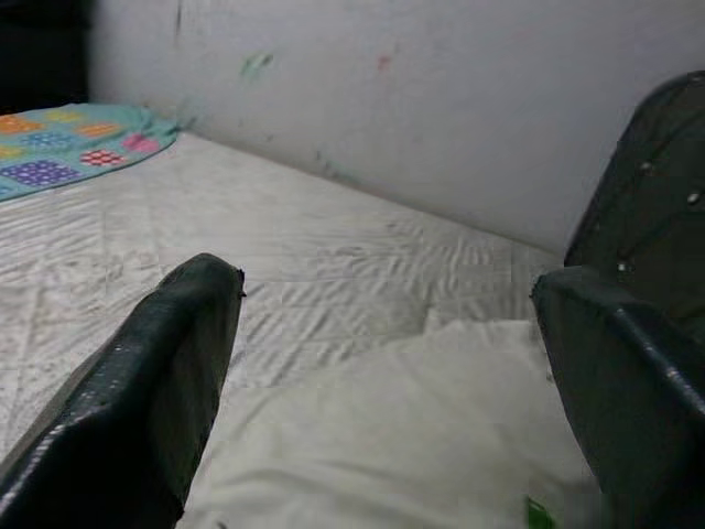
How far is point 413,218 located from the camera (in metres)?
1.30

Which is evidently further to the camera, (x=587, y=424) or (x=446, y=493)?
(x=446, y=493)

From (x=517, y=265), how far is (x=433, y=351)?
69.4 centimetres

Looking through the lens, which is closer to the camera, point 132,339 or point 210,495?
point 132,339

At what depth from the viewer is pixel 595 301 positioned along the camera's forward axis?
7.9cm

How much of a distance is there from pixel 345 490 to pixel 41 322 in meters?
0.54

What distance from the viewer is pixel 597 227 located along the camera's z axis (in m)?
1.07

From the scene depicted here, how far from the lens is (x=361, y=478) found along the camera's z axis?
36.4 cm

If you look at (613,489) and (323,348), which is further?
(323,348)

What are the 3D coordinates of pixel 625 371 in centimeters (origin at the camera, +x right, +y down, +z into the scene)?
(4.2, 1.7, 7.0)

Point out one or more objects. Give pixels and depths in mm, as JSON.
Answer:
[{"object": "pillow", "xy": [386, 442], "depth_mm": 399}]

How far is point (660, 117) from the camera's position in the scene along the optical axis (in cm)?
93.5

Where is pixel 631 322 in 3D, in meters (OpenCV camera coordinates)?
(0.044, 0.010, 0.071)

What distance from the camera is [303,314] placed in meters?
0.80

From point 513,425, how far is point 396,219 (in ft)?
2.83

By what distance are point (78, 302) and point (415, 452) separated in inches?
22.98

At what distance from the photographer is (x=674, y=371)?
0.06m

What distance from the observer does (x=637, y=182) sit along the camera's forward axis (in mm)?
931
